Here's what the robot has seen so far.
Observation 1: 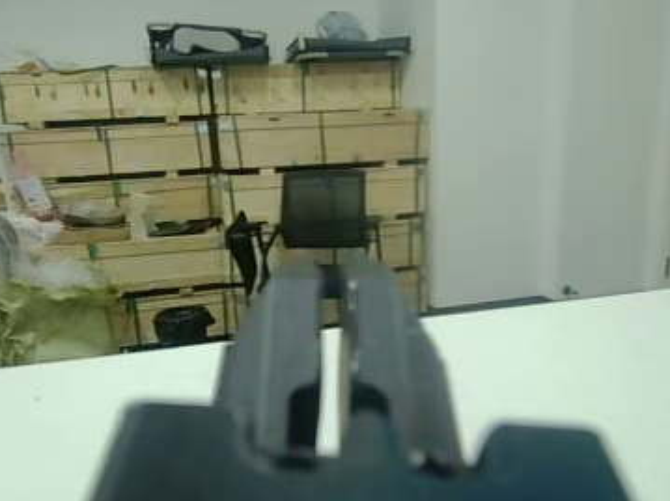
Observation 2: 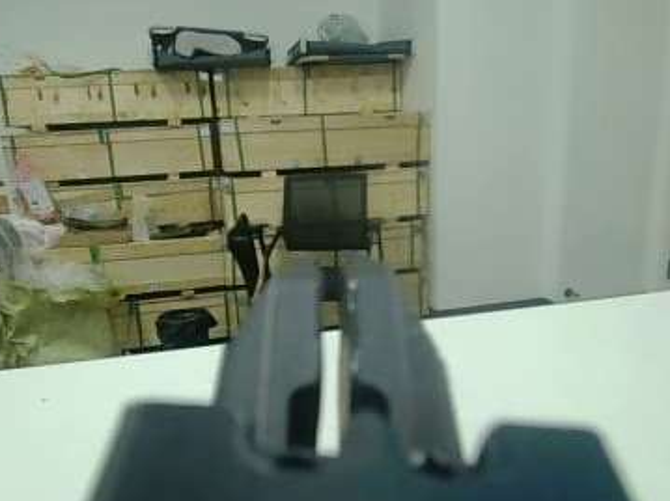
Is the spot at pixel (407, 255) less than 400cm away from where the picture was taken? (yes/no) yes
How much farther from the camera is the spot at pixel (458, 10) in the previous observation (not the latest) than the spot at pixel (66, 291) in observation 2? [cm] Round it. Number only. 50
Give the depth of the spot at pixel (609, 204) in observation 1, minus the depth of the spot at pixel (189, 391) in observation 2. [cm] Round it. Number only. 243
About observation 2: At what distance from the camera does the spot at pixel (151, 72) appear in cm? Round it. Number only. 276
